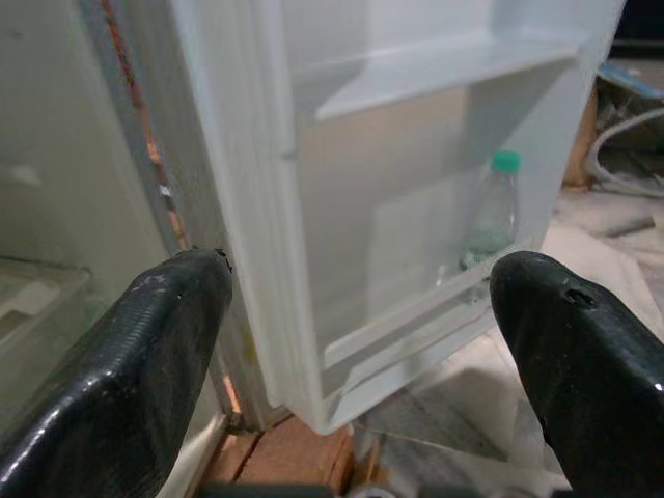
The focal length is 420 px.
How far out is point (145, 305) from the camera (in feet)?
0.22

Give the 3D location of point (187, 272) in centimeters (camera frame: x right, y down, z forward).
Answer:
(-2.8, 0.4, 7.9)

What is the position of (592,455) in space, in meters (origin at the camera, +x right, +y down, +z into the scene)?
(0.041, 0.033, 0.067)

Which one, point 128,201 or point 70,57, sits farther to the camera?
point 128,201

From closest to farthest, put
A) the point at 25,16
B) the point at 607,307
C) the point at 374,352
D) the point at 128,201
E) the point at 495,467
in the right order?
the point at 607,307 < the point at 25,16 < the point at 128,201 < the point at 374,352 < the point at 495,467

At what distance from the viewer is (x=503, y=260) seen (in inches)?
3.91

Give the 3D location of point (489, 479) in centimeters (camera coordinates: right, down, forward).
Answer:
(25.6, 37.8, 69.0)

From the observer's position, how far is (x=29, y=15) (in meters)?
0.26

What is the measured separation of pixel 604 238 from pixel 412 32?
3.760 ft

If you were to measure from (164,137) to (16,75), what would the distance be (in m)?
0.11

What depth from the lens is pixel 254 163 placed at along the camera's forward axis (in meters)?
0.28

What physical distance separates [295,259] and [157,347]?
0.24 meters

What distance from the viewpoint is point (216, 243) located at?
359 mm

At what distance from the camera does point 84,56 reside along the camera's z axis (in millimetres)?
273

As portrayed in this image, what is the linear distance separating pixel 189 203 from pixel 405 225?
254 millimetres

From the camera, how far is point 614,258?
1.15 meters

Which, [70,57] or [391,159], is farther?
[391,159]

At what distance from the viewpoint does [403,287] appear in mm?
548

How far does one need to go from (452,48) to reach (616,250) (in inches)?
42.19

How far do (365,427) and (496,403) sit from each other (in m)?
0.26

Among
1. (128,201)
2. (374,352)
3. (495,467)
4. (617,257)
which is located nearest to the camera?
(128,201)

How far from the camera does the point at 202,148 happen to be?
12.17 inches

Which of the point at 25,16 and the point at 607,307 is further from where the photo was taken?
the point at 25,16
